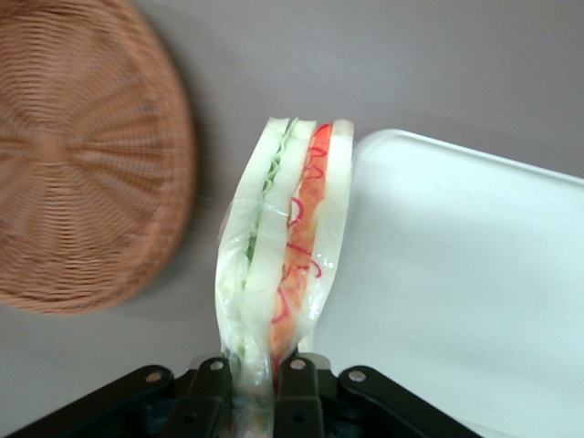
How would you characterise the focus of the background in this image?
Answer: Slightly soft and blurred.
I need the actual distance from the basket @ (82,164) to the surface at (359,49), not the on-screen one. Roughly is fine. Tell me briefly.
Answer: approx 261 mm
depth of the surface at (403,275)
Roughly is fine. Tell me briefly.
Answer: I'd say 319 mm.
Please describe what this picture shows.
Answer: A black gripper holds a wrapped sandwich above a grey surface, with a round wicker item on the left and a white tray on the right.
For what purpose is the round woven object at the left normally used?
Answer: It is normally used for holding or serving items such as bread or fruit.
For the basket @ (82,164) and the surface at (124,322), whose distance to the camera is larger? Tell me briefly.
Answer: the surface at (124,322)
